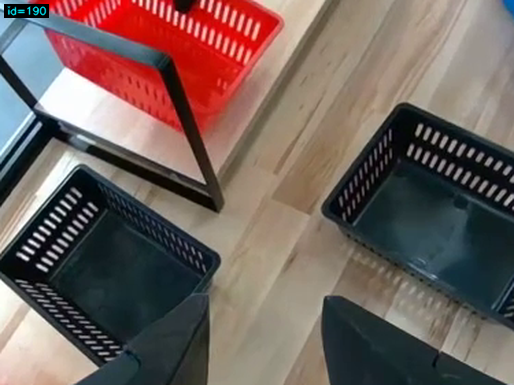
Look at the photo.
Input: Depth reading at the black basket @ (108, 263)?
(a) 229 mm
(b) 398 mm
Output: (b)
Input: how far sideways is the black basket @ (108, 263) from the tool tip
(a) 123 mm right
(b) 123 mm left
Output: (b)
